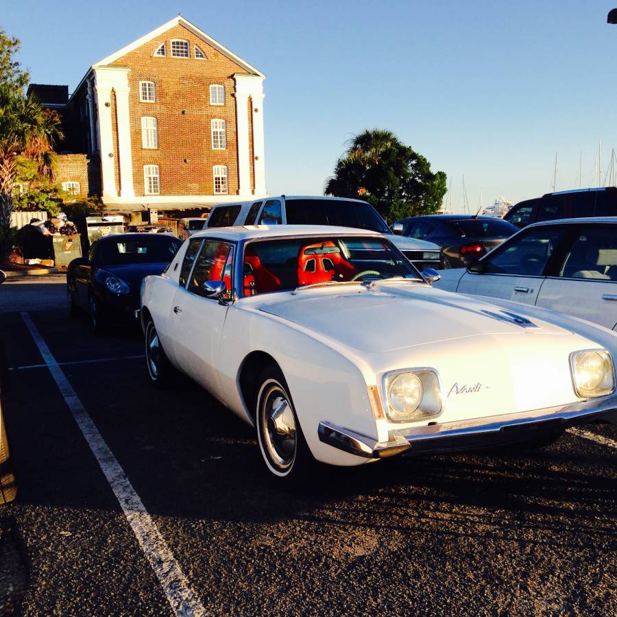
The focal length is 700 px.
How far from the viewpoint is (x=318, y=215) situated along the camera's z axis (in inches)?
423

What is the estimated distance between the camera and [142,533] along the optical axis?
3498mm

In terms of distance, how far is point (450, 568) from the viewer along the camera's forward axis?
3.07m

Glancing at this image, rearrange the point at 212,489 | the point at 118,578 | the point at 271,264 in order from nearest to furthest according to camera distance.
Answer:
the point at 118,578
the point at 212,489
the point at 271,264

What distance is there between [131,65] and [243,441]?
136 ft

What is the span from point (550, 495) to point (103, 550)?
239 centimetres

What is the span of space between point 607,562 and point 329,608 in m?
1.29

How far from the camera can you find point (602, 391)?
373cm

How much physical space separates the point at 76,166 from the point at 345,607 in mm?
43302

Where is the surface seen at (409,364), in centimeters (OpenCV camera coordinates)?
(48, 27, 332)

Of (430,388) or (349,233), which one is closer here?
(430,388)

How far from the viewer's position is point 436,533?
11.2 ft

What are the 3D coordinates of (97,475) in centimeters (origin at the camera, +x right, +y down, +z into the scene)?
(-132, 104, 436)

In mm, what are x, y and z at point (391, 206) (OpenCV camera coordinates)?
(5326, -6608, 45000)

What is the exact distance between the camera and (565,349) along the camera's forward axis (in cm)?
367

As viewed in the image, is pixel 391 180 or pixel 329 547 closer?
pixel 329 547

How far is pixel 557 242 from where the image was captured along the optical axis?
602 centimetres

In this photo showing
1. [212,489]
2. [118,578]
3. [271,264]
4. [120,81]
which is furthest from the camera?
[120,81]

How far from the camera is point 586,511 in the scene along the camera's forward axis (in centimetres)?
365

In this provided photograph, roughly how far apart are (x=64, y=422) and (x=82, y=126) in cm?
4662

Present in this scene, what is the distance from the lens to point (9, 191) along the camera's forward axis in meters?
27.9

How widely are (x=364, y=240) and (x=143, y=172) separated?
40.3 m

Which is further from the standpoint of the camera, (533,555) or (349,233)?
(349,233)
